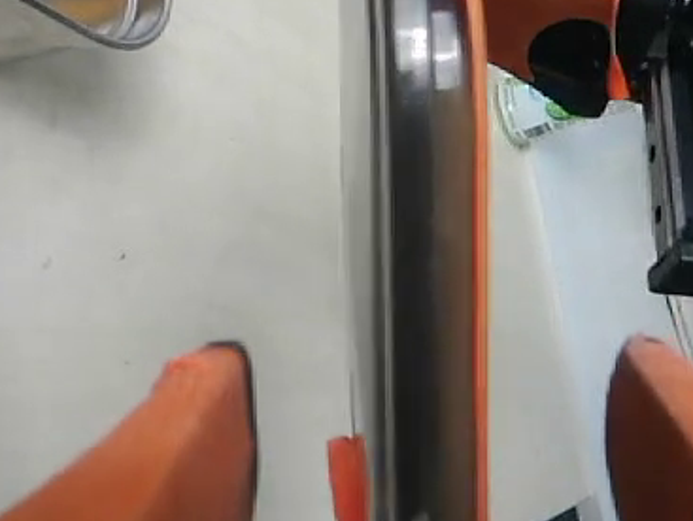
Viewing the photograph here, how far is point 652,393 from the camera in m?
0.10

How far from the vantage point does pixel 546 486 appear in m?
0.79

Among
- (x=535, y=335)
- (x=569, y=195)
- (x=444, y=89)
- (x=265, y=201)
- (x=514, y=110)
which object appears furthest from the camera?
(x=569, y=195)

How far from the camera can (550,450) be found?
819mm

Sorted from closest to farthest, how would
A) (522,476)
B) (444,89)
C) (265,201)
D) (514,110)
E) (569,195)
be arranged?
1. (444,89)
2. (265,201)
3. (522,476)
4. (514,110)
5. (569,195)

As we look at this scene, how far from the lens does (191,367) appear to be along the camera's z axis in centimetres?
11.1

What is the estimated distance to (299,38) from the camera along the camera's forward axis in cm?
56.0

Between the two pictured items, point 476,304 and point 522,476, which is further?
point 522,476

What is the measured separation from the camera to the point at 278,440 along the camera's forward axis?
0.45 m

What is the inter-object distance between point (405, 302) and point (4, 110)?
293mm

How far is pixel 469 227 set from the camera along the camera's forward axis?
0.284 feet

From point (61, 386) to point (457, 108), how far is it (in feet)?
0.94

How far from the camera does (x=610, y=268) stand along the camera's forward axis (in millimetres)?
1083

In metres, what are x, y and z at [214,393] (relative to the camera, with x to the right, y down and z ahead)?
(-0.014, 0.014, 0.103)

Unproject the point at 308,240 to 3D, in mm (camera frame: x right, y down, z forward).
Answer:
(-21, -11, 518)

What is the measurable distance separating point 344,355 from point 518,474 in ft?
0.89

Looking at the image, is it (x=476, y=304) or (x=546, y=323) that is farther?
(x=546, y=323)

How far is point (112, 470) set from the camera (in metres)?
0.09

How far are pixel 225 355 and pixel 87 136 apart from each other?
28.8cm

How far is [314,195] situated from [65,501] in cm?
45.2

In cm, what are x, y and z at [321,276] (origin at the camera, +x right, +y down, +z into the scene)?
(-1.3, 0.9, 52.2)

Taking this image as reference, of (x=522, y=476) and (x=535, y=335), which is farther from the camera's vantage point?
(x=535, y=335)
